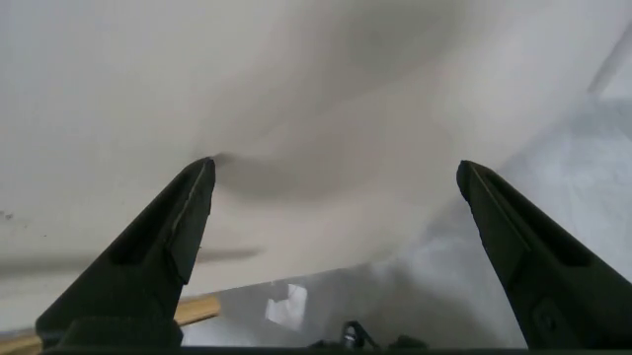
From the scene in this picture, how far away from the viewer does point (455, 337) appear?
57.7 centimetres

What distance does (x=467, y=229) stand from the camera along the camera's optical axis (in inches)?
23.31

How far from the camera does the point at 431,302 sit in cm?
60.6

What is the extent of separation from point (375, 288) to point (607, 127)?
1.590 feet

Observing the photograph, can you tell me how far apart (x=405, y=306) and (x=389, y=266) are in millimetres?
79

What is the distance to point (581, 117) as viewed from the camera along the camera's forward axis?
20.68 inches

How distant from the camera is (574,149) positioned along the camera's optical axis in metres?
0.526

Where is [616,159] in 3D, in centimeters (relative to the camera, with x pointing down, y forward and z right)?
(-2.6, 49.7, 47.0)

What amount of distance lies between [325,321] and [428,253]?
274mm

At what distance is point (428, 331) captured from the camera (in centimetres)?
60.1

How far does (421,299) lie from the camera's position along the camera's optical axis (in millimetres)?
616

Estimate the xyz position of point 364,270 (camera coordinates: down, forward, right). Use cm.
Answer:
(19.8, 67.4, 10.5)

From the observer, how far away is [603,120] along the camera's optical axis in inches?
20.07

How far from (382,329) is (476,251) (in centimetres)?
24.0

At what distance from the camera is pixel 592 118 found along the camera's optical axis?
51.8 centimetres

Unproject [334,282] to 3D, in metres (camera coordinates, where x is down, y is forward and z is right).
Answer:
(0.235, 0.713, 0.043)
